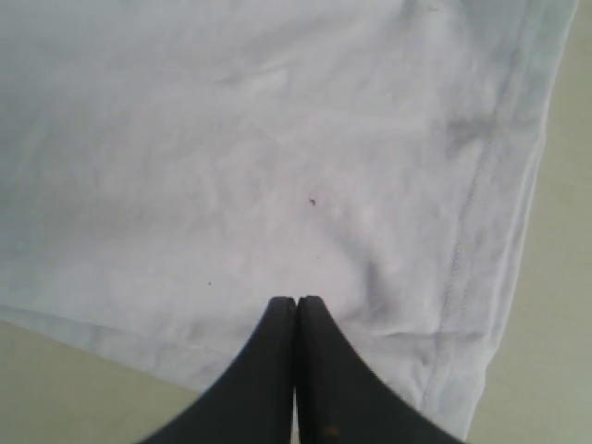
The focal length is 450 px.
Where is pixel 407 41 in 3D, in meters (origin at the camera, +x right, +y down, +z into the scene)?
(0.053, -0.077, 0.216)

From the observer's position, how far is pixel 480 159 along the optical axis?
21.2 centimetres

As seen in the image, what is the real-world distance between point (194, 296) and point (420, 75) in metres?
0.149

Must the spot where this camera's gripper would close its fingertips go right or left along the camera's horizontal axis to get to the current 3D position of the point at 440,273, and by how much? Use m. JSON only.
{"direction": "right", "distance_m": 0.066}

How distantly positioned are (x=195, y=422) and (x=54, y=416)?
19.5 cm

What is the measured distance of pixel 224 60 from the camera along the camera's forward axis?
0.705 ft

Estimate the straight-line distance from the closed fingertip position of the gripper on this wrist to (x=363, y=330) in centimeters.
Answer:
10.0

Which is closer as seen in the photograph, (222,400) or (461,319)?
(222,400)

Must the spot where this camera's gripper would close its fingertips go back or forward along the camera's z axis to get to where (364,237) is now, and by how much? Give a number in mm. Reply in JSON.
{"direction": "forward", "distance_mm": 93}

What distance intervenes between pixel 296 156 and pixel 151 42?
8.8 cm

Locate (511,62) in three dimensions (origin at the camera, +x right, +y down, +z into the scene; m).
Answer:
(0.100, -0.066, 0.213)

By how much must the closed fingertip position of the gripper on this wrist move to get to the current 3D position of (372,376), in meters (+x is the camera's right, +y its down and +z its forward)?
(0.012, -0.004, -0.040)

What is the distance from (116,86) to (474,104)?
6.57 inches

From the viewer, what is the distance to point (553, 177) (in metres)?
0.210

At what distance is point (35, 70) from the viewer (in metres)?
0.216

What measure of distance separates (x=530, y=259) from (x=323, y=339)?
155mm

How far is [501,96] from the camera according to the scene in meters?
0.213

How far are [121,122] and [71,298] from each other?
8.7cm

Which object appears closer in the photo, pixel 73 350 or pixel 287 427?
pixel 287 427

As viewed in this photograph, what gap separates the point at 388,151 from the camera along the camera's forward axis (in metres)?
0.214

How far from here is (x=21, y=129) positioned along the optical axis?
0.702ft

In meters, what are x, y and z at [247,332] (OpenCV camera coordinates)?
(-0.022, 0.060, 0.214)

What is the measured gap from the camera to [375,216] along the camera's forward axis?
213 millimetres

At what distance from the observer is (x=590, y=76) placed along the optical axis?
211 millimetres
